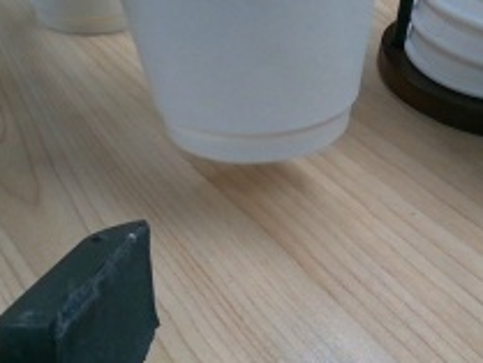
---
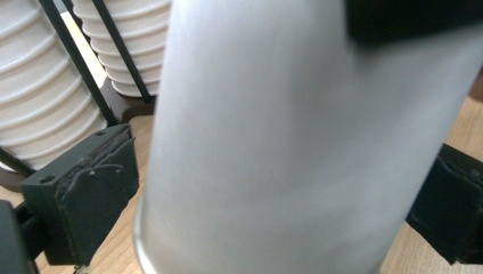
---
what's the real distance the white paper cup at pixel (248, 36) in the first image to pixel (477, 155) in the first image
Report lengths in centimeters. 12.4 cm
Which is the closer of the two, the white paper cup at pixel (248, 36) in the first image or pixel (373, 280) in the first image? The white paper cup at pixel (248, 36) in the first image
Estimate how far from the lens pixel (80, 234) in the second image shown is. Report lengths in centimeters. 6.6 cm
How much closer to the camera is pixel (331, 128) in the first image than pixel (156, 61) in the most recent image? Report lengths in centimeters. 5.1 cm
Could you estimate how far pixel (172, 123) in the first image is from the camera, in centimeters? 15.6 cm
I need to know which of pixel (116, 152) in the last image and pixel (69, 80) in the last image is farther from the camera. Pixel (69, 80) in the last image
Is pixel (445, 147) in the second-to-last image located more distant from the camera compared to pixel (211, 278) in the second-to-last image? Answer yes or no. Yes
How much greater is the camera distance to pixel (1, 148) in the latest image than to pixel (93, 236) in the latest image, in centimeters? 8.6 cm
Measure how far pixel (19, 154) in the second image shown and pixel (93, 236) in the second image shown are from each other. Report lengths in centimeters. 14.3 cm
